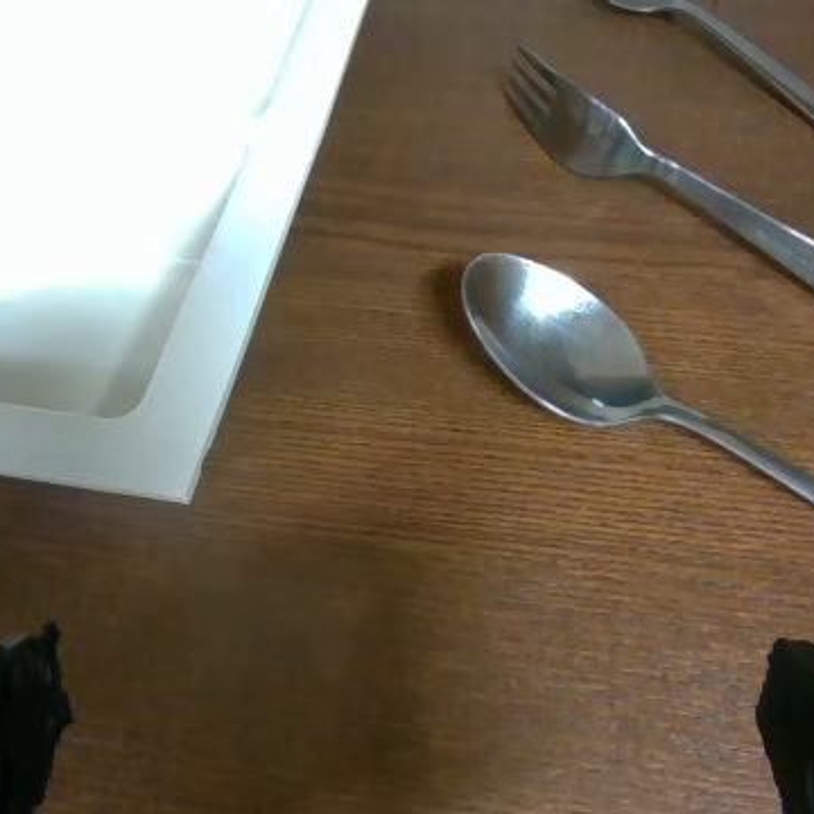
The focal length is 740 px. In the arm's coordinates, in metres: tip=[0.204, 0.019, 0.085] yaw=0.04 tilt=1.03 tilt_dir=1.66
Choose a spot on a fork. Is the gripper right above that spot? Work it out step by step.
Fork: pixel (575, 125)
Spot straight below the gripper: (433, 774)
Offset right in the picture ≈ 0.056 m
Offset up in the picture ≈ 0.210 m
Picture right, in the arm's axes = (cos(yaw), sin(yaw)) = (cos(0.04), sin(0.04)) = (0.999, 0.040)
Picture up, in the arm's axes = (-sin(yaw), cos(yaw)) = (-0.040, 0.999)
Move = offset right × picture right + offset up × picture up = 0.056 × (0.999, 0.040) + 0.210 × (-0.040, 0.999) = (0.048, 0.212) m
Goal = tip + move = (0.204, 0.019) + (0.048, 0.212) = (0.252, 0.231) m
Length of the move = √(0.048² + 0.212²) = 0.217 m
Lined up (within 0.02 m)? 0.217 ≥ 0.02, so no
